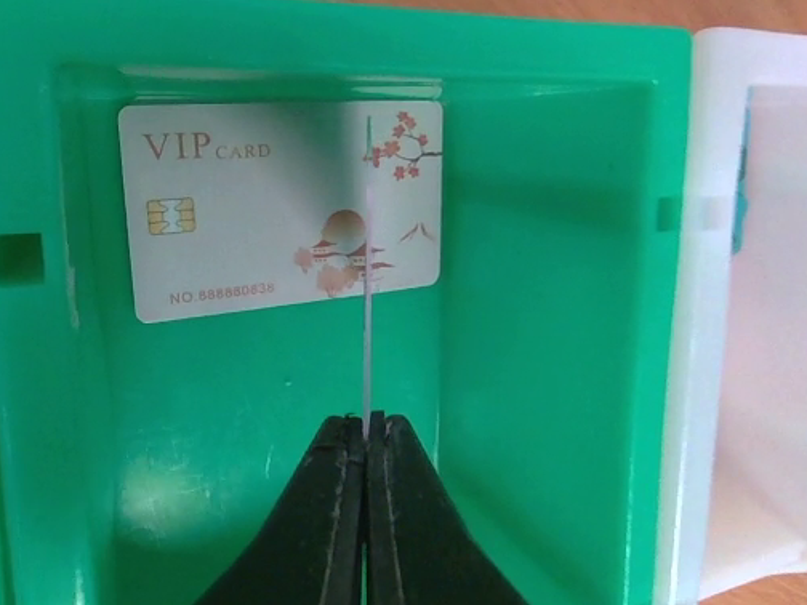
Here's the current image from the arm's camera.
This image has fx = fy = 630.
Prompt: width of the white credit card at (244,192) (inches)? Round it. Spell it out.
Response: two inches

Prompt: In the real world, how long is the white credit card at (244,192) (inches)? Round it. Spell it out.
Response: three inches

